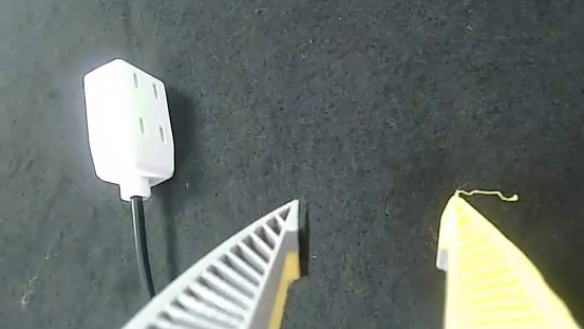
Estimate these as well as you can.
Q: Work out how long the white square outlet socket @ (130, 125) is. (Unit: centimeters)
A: 5.8
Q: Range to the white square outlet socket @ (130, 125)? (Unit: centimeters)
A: 19.4
